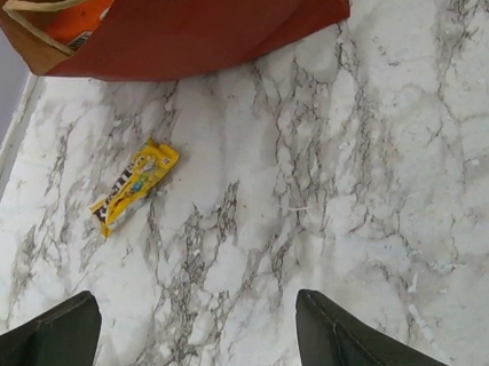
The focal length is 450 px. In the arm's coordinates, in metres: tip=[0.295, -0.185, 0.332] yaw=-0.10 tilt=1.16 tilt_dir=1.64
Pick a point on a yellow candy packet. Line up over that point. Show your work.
Yellow candy packet: at (151, 164)
Going straight down, the gripper lands at: (322, 339)
Error right in the picture ≈ -0.170 m
Error up in the picture ≈ 0.195 m
Picture right, in the arm's axes = (cos(yaw), sin(yaw)) = (cos(-0.10), sin(-0.10)) = (0.995, -0.100)
Picture up, in the arm's axes = (-sin(yaw), cos(yaw)) = (0.100, 0.995)
Move = error right × picture right + error up × picture up = -0.170 × (0.995, -0.100) + 0.195 × (0.100, 0.995) = (-0.150, 0.211) m
New position = tip + move = (0.295, -0.185) + (-0.150, 0.211) = (0.145, 0.026) m
Distance to move = √((-0.150)² + 0.211²) = 0.259 m
Lined up to begin with (within 0.02 m)? 0.259 ≥ 0.02, so no
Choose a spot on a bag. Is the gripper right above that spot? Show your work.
Bag: at (182, 21)
Going straight down, the gripper lands at: (322, 339)
Error right in the picture ≈ -0.072 m
Error up in the picture ≈ 0.245 m
Picture right, in the arm's axes = (cos(yaw), sin(yaw)) = (cos(-0.10), sin(-0.10)) = (0.995, -0.100)
Picture up, in the arm's axes = (-sin(yaw), cos(yaw)) = (0.100, 0.995)
Move = error right × picture right + error up × picture up = -0.072 × (0.995, -0.100) + 0.245 × (0.100, 0.995) = (-0.047, 0.251) m
New position = tip + move = (0.295, -0.185) + (-0.047, 0.251) = (0.248, 0.066) m
Distance to move = √((-0.047)² + 0.251²) = 0.255 m
Lined up (within 0.02 m)? 0.255 ≥ 0.02, so no
